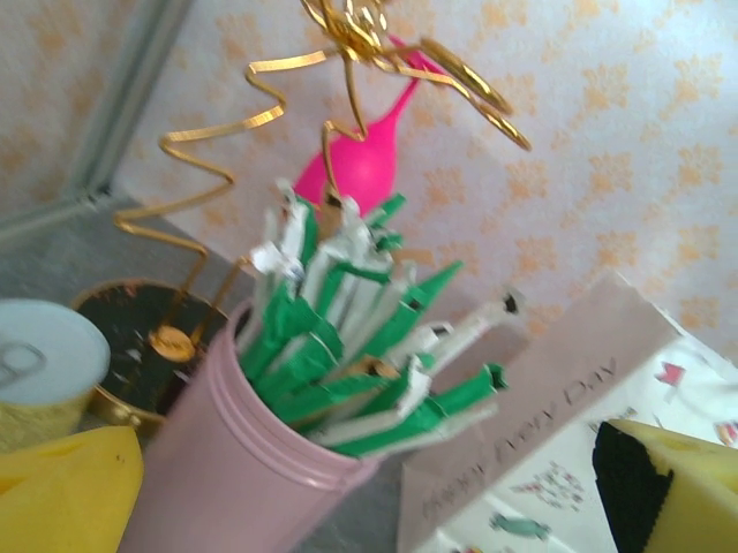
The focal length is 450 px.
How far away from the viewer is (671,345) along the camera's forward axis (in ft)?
0.848

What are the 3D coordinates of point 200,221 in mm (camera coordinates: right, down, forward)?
(-209, -71, 578)

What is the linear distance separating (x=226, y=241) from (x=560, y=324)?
0.412 meters

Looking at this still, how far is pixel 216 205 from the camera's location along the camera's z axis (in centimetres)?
57.3

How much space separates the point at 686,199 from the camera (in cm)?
52.2

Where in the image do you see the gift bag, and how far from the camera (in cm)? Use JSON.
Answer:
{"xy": [542, 429], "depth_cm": 30.3}

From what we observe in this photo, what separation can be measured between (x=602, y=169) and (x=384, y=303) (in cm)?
42.1

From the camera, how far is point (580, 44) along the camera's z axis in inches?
18.66

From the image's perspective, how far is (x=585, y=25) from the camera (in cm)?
46.7

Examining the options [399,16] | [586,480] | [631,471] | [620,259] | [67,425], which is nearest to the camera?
[631,471]

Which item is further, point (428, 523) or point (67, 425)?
point (428, 523)

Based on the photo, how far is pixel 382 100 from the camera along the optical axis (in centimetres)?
51.3

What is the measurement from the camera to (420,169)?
1.766ft

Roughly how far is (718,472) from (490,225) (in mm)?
507

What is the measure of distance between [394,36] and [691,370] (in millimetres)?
419

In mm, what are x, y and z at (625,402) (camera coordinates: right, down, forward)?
(158, 76, 271)

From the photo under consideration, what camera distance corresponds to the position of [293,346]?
0.561 ft

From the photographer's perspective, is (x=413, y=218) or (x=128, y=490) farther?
(x=413, y=218)
